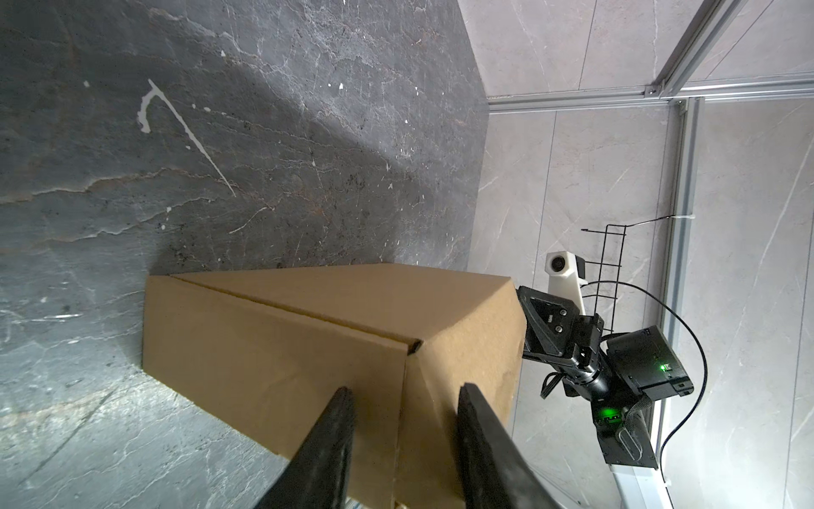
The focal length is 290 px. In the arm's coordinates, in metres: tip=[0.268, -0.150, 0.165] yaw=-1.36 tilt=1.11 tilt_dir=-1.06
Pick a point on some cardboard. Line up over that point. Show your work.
Cardboard: pixel (258, 340)
Where the gripper would land: (159, 311)
Offset right in the image ≈ -0.007 m, ignoring height (the point only appears right of the landing spot because of the viewpoint)
Offset up in the image ≈ 0.011 m, ignoring height (the point only appears below the landing spot because of the viewpoint)
Image right, in the arm's axes = (cos(yaw), sin(yaw)) = (cos(-1.36), sin(-1.36)) = (0.209, -0.978)
Image up, in the arm's axes = (-sin(yaw), cos(yaw)) = (0.978, 0.209)
Move = offset right × image right + offset up × image up = -0.007 × (0.209, -0.978) + 0.011 × (0.978, 0.209) = (0.009, 0.009) m
Target = tip + move = (0.268, -0.150) + (0.009, 0.009) = (0.277, -0.141) m
Distance to move = √(0.009² + 0.009²) = 0.013 m
Lined up already (within 0.02 m)? 0.013 < 0.02, so yes
